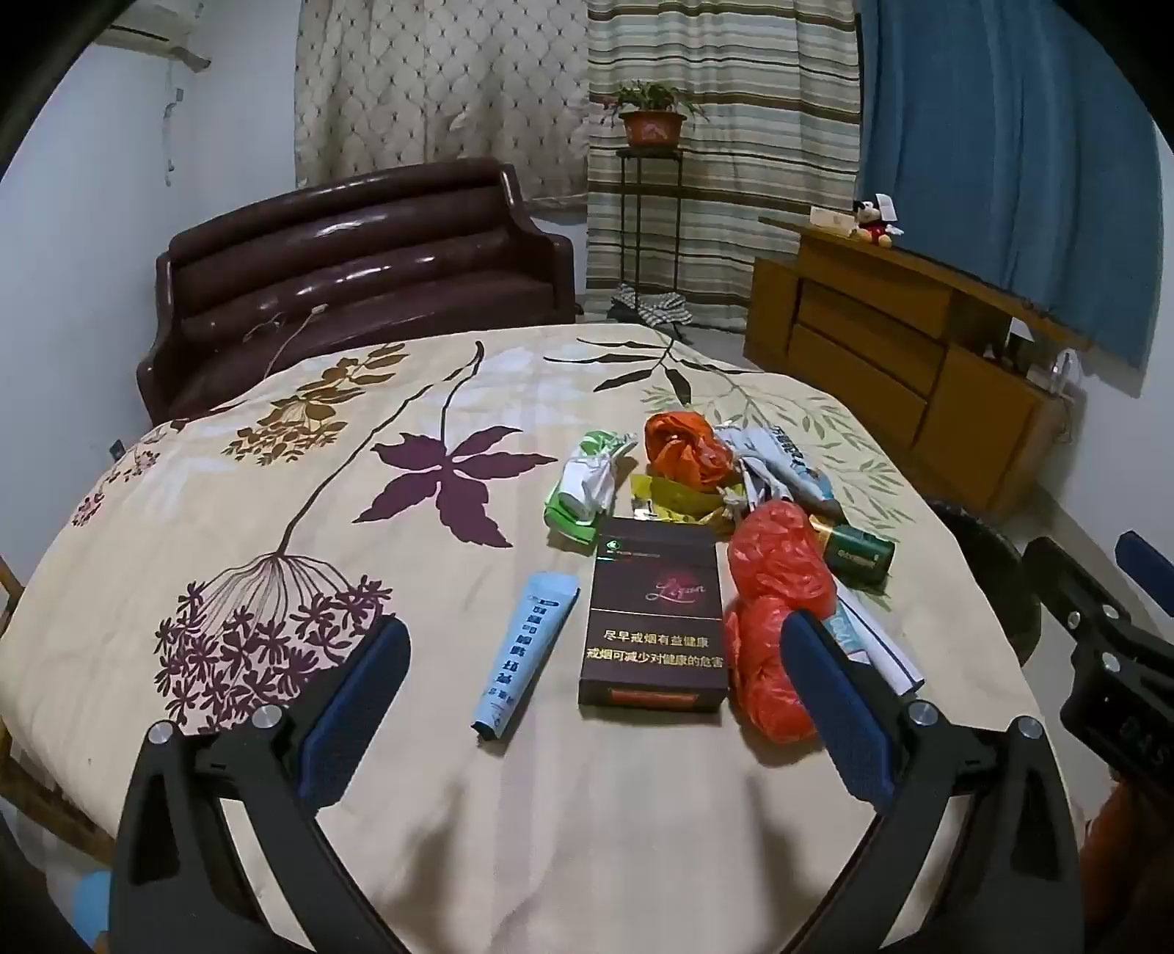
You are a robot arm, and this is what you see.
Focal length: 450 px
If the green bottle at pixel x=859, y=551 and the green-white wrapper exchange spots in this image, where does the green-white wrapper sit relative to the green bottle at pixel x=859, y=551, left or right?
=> Right.
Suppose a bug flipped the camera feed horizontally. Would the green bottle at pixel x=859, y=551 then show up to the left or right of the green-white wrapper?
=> Left.
